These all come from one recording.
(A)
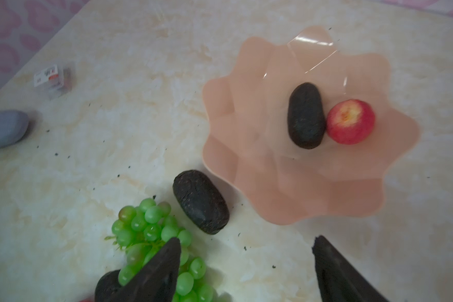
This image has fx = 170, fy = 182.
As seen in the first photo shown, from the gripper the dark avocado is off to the right.
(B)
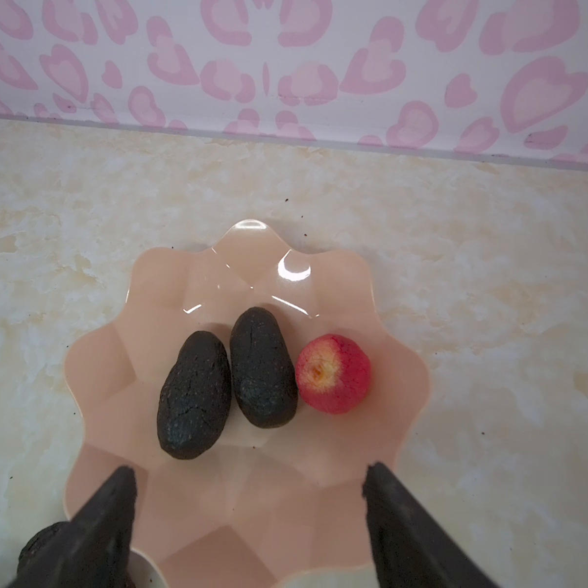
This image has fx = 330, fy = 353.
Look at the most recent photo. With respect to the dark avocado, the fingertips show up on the right side of the frame.
